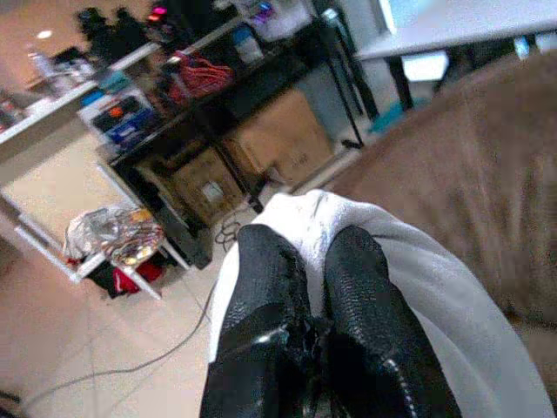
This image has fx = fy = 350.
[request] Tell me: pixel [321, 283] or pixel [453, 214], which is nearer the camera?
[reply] pixel [321, 283]
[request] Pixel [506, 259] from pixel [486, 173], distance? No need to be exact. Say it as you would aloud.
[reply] thirteen centimetres
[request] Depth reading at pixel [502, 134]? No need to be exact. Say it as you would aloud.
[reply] forty-seven centimetres
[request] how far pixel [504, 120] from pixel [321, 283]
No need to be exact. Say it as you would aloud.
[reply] fifty centimetres
